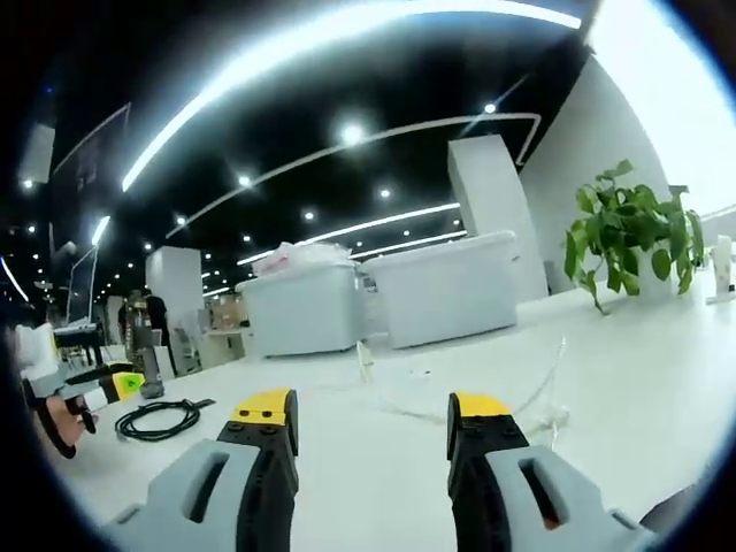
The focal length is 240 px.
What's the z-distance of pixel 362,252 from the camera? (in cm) 518.7 cm.
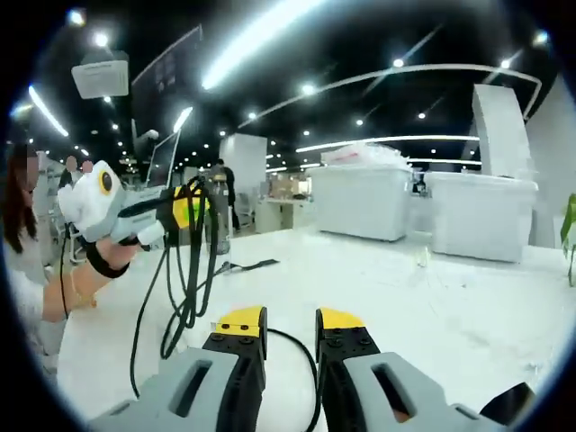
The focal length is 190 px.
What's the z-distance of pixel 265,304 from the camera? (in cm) 26.8 cm.
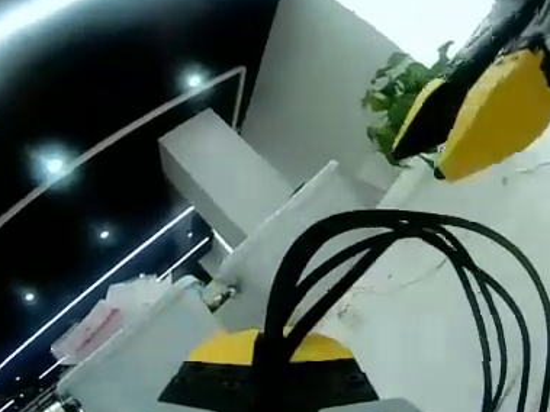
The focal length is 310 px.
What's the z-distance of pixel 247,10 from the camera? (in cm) 271.1 cm.
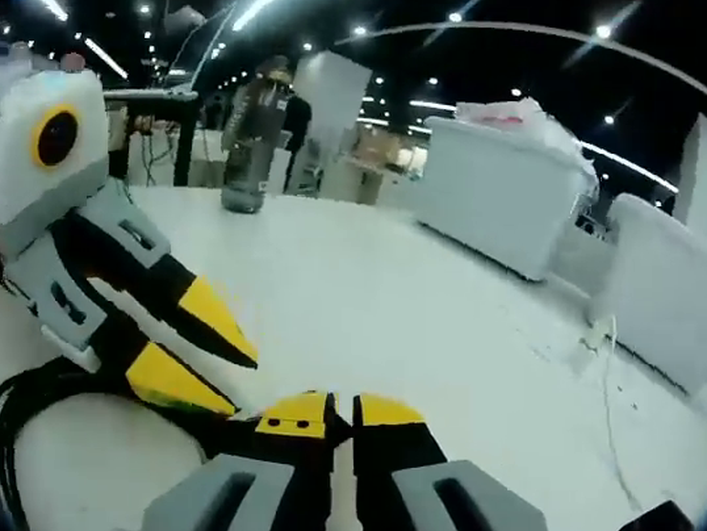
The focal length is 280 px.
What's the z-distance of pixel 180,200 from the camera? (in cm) 38.6 cm.
